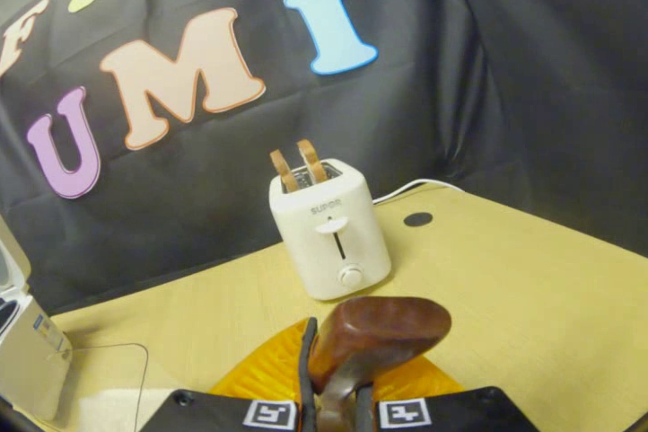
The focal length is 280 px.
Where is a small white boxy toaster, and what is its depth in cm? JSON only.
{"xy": [318, 192], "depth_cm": 31.2}
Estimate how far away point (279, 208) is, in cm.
31.5
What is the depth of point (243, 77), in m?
0.570
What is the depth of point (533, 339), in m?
0.195
